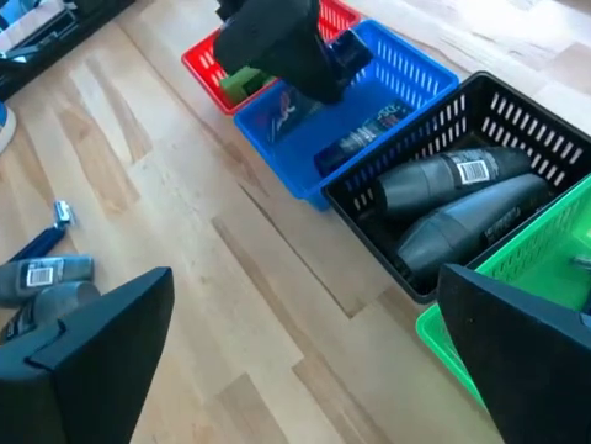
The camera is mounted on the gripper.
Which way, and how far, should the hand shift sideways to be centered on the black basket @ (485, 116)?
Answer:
Roughly 15.4 cm to the right for the black basket @ (485, 116).
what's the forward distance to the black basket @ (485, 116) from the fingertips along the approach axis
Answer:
Around 23.1 cm forward.
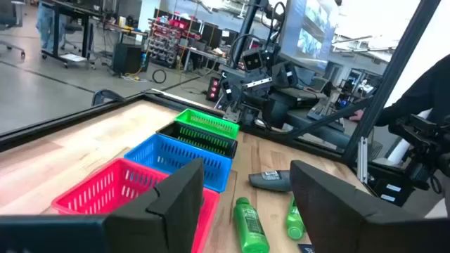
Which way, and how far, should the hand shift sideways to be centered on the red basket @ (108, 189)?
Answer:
Roughly 17.7 cm to the left for the red basket.
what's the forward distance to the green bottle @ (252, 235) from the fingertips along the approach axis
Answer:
Around 14.5 cm forward.
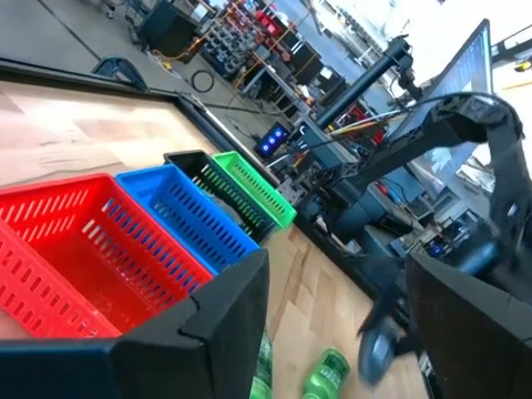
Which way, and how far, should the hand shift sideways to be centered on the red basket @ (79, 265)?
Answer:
Roughly 20.2 cm to the left for the red basket.
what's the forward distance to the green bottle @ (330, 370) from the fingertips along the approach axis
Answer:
Around 23.8 cm forward.
